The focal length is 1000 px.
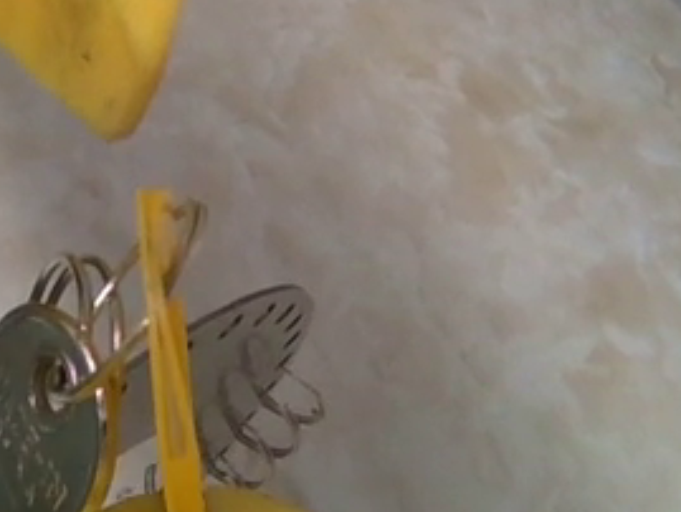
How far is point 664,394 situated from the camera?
488mm

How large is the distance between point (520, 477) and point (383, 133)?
18.2cm

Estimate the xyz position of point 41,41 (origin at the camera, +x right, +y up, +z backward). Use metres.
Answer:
(-0.032, 0.023, -0.102)

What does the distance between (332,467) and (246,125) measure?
0.174m

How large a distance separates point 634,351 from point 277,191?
183 millimetres

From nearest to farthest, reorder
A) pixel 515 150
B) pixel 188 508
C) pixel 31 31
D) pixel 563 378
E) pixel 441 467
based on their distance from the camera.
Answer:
pixel 188 508 → pixel 31 31 → pixel 441 467 → pixel 563 378 → pixel 515 150

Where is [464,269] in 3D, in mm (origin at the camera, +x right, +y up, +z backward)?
(57, -6, -484)

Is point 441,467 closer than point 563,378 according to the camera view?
Yes

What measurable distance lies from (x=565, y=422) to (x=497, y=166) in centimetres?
14.2

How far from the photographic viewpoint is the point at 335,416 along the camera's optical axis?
1.352ft

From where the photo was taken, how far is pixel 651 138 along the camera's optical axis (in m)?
0.597

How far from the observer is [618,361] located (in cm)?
48.8

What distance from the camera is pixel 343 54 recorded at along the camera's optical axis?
0.540m

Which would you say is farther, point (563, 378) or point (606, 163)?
point (606, 163)

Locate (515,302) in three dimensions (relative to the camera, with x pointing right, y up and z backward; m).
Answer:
(0.079, -0.021, -0.484)

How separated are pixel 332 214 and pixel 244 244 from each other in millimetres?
51

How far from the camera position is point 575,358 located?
47.9cm

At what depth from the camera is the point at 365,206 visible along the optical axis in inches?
19.01

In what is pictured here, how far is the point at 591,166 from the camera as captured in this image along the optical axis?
1.843 ft

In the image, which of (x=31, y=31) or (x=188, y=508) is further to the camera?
(x=31, y=31)

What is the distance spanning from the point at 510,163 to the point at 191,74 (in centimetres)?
17.4

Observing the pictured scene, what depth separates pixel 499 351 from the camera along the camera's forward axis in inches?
18.28

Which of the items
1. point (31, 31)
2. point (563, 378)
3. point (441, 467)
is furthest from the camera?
point (563, 378)
